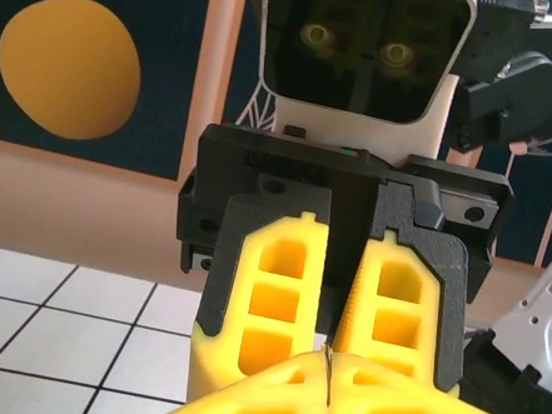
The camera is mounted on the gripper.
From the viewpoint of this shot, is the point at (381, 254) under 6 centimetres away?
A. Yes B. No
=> B. No
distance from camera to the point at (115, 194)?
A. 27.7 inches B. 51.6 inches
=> A. 27.7 inches
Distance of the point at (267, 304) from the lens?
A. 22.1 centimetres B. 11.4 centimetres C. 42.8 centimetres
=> B. 11.4 centimetres
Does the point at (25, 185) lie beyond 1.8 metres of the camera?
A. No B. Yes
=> A. No
